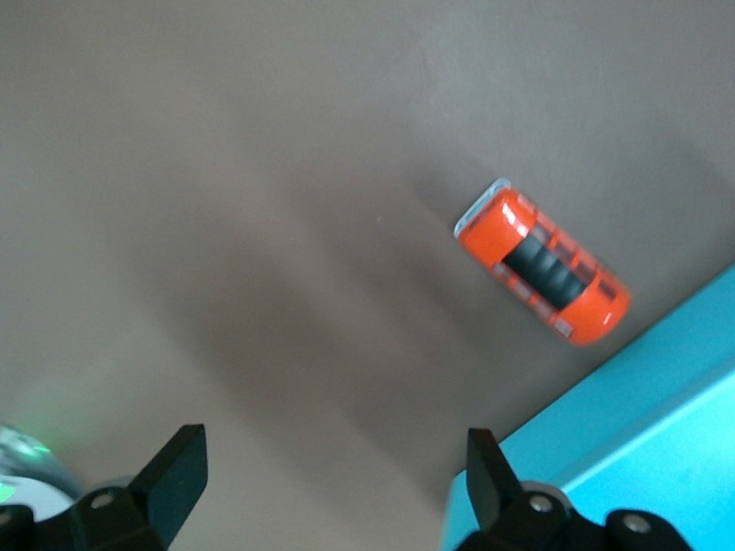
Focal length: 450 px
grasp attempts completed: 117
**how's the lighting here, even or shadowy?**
It's fairly dim, with soft shadows across the surface.

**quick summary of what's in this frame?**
A small orange toy vehicle sits on a plain greyish surface next to a bright blue object, with two black gripper fingers at the bottom edge.

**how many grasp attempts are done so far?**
117 grasp attempts

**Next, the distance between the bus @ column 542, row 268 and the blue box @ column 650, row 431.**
0.106 m.

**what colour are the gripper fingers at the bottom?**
black

